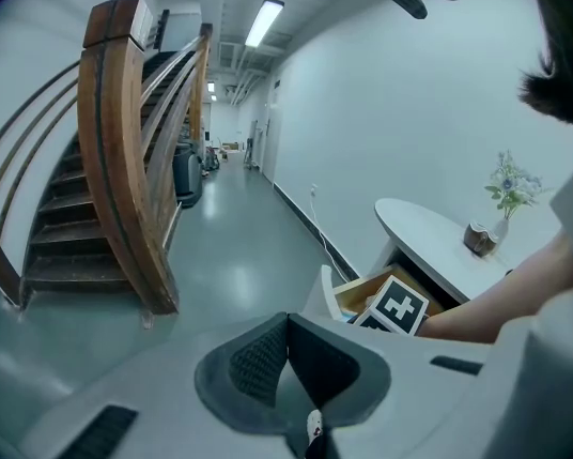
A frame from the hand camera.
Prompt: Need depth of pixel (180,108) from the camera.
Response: 1219 mm.

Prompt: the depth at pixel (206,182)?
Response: 2423 mm.

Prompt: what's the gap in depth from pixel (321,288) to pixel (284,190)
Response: 2024 mm.

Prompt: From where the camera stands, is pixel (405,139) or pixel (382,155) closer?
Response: Pixel (405,139).

